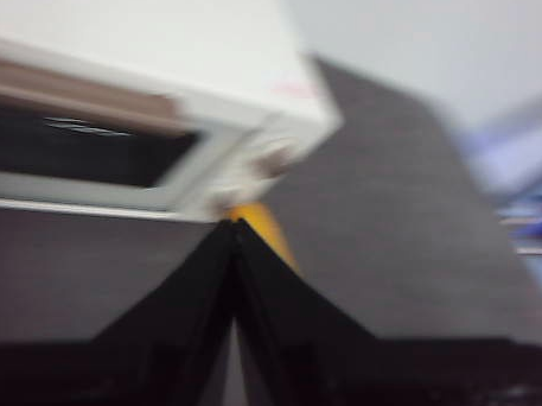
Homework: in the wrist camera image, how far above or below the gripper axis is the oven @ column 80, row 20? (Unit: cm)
Target offset 1.8 cm up.
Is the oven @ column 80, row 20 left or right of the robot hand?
Confirmed: left.
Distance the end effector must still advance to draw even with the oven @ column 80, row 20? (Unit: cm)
Estimated 22.2 cm.
